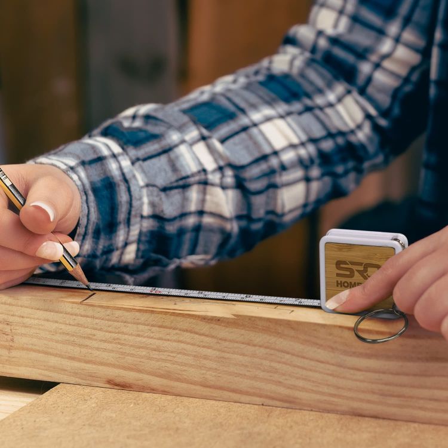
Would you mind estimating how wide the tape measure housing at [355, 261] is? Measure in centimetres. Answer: 4.7
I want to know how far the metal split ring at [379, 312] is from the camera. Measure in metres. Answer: 0.436
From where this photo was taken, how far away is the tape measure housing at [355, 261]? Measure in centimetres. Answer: 43.9
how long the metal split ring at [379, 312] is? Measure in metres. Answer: 0.026
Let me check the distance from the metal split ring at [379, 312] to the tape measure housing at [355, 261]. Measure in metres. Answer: 0.027
